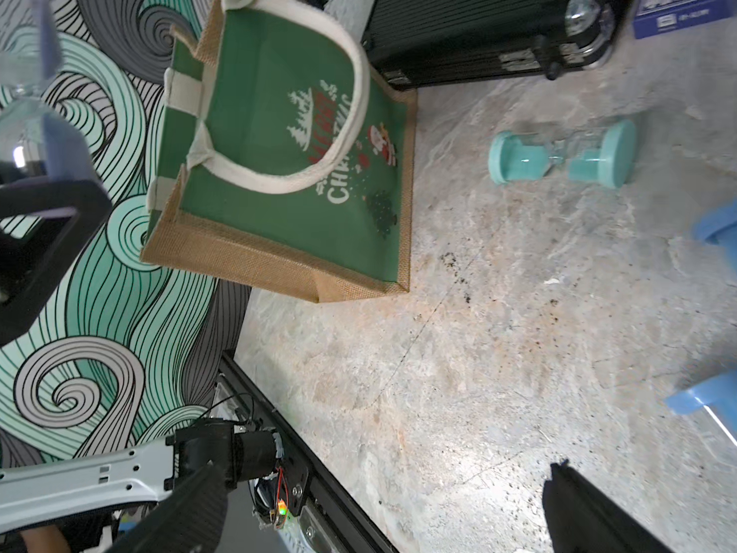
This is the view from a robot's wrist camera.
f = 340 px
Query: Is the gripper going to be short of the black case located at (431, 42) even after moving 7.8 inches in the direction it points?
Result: Yes.
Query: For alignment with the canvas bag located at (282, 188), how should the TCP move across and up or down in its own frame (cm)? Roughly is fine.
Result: 7 to the left / 4 up
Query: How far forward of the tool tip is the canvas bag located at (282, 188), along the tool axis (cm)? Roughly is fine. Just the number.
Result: 20
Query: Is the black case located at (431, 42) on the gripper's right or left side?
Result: right
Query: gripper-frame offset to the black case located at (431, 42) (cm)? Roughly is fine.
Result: 6 to the right / 15 up / 36 forward
